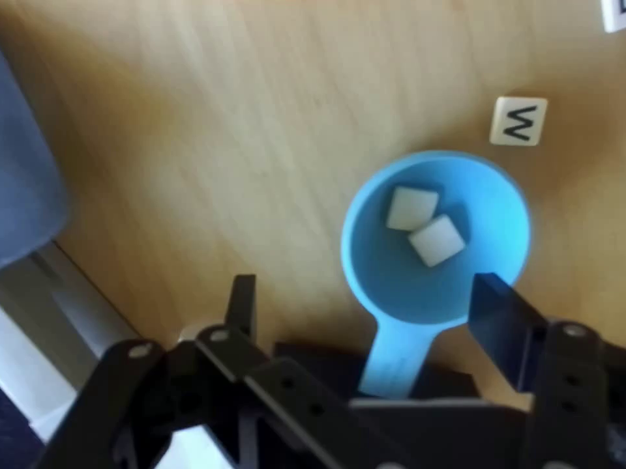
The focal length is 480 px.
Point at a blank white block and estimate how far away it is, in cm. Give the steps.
Position in the image: (439, 243)
Endpoints: (418, 253), (456, 229)
Apparent size = √((456 − 418)² + (253 − 229)²) = 45 px
Physical size ≈ 1.9 cm
Depth = focal length × physical size ÷ apparent size = 480 × 1.9 ÷ 45 = 20.3 cm
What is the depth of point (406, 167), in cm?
17.2
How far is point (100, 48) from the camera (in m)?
0.187
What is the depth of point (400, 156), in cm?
20.0
